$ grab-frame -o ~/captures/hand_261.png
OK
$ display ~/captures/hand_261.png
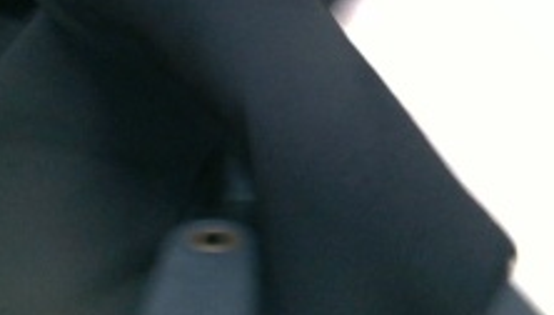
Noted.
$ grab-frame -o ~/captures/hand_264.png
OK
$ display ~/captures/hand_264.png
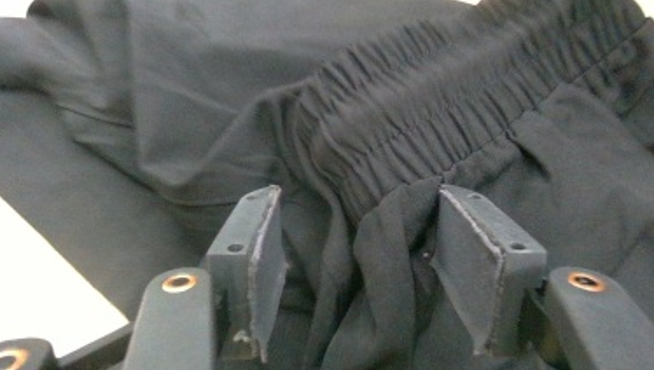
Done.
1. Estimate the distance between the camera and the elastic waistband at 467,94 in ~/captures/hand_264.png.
11.3 cm
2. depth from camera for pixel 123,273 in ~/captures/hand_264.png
14.1 cm
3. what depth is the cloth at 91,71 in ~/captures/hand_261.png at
18.4 cm
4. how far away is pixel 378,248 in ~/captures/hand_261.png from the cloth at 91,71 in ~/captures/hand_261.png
14.2 cm
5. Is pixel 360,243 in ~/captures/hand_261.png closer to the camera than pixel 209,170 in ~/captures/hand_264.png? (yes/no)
yes
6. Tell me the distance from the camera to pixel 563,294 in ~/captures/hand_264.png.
5.9 cm
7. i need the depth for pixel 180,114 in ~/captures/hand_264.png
13.0 cm
